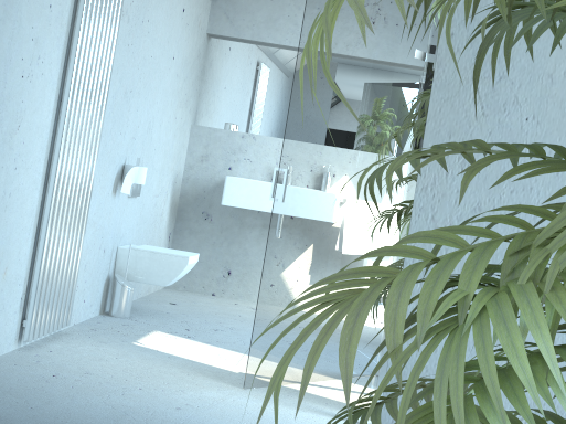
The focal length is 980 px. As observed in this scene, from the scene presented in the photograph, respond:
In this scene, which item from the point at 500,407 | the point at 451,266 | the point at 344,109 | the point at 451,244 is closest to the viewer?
the point at 500,407

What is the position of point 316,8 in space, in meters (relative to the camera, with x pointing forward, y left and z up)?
(1.95, -0.07, 0.41)

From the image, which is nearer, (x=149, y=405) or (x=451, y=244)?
(x=451, y=244)

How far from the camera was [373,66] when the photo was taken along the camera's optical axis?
1.94 meters

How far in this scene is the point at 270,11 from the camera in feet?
6.43

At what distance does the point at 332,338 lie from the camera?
1.96 meters

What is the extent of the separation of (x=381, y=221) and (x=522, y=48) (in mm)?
443

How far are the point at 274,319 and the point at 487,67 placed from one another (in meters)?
0.65

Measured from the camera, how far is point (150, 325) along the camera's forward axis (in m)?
2.00

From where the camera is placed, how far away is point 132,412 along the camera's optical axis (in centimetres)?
201

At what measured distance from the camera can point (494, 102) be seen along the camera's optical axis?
189 centimetres

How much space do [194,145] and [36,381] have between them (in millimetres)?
567

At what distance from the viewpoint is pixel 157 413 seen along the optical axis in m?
2.00

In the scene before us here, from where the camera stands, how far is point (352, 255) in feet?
6.40

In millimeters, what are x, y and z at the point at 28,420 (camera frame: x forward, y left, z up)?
(2035, 504, -413)

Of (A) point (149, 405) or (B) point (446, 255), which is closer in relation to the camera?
(B) point (446, 255)

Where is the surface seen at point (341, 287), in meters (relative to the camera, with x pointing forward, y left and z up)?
(0.75, -0.04, -0.06)

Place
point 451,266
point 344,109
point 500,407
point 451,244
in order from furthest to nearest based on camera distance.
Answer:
point 344,109, point 451,244, point 451,266, point 500,407

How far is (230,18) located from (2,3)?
0.46 metres

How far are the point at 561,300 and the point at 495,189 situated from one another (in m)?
1.26

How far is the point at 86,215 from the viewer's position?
201 cm

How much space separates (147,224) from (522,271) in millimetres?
1361

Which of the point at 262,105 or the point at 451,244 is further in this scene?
the point at 262,105
